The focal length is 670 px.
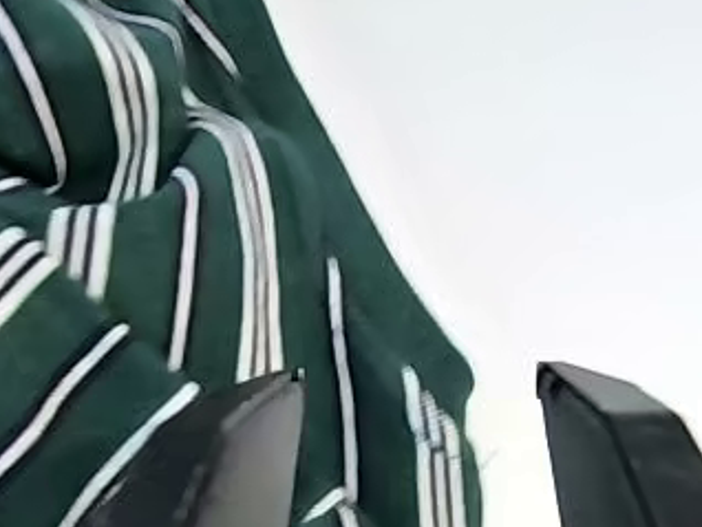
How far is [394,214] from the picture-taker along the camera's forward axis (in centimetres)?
21.1

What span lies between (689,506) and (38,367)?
0.390 feet

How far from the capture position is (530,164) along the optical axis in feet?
0.766

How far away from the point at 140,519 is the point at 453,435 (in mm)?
108

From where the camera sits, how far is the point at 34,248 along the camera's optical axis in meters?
0.146

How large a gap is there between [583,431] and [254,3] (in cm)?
20.8

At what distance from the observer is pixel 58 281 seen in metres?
0.143

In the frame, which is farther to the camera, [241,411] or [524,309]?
[524,309]

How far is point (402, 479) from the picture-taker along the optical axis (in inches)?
5.95

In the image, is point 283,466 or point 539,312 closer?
point 283,466

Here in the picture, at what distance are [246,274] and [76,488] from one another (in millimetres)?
60

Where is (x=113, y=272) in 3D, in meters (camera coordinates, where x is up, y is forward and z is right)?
(-0.002, 0.154, -0.051)

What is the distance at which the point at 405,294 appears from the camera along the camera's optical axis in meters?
0.188

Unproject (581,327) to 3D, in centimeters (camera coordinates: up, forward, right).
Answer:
(-2.0, 20.2, 7.2)

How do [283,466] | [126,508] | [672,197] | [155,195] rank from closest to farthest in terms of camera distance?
[126,508]
[283,466]
[155,195]
[672,197]

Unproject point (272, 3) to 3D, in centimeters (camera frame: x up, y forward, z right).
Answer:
(9.1, 24.7, -2.6)

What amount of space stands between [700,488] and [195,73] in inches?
7.39

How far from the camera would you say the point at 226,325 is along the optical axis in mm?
159

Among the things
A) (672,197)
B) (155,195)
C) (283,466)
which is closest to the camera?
(283,466)

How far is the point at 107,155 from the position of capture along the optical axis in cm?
17.8

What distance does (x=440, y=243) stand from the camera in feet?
0.685

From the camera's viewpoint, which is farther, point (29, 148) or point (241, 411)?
point (29, 148)

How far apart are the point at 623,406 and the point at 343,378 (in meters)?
0.098
